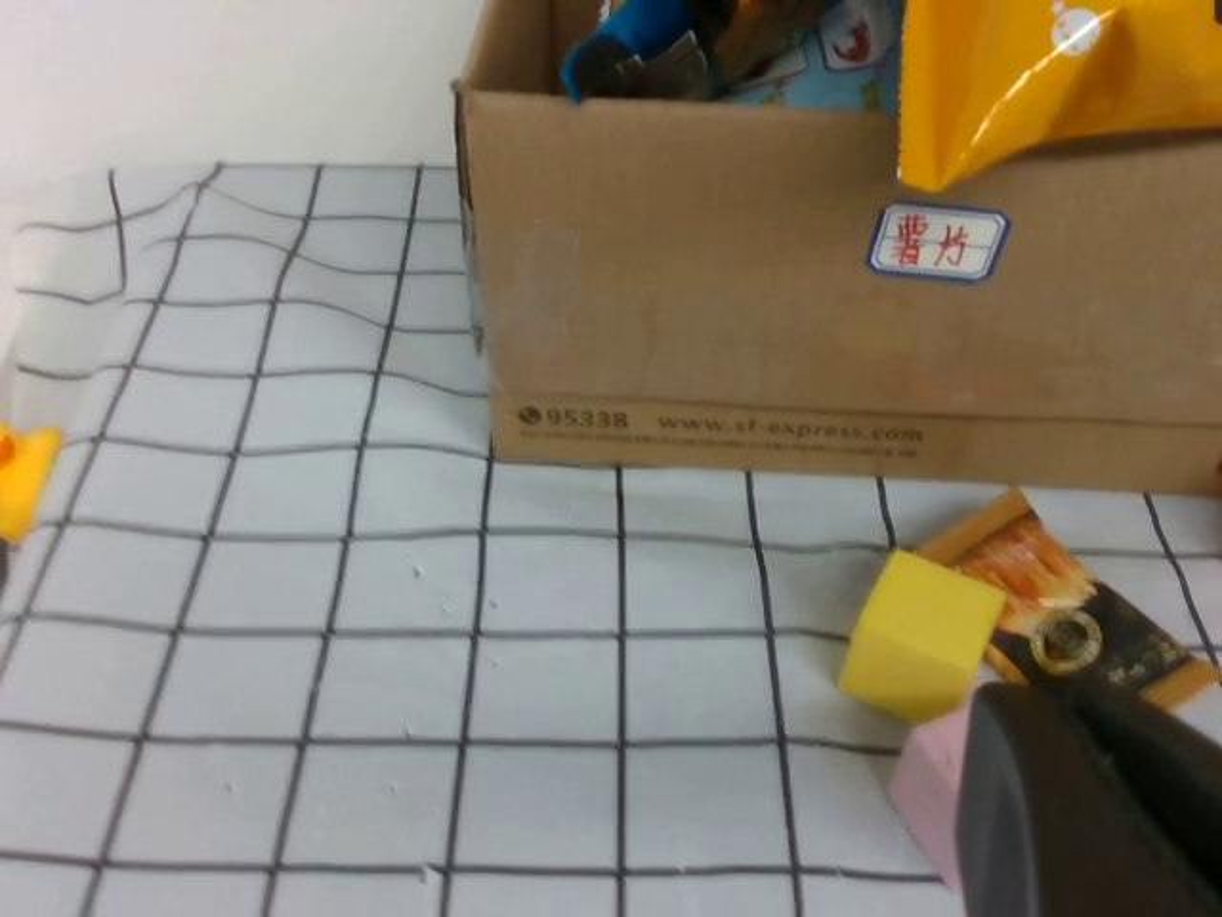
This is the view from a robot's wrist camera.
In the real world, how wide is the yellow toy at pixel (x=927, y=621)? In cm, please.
3.6

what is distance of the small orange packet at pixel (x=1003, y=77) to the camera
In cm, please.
26.7

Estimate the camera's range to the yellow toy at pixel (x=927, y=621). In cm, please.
34.6

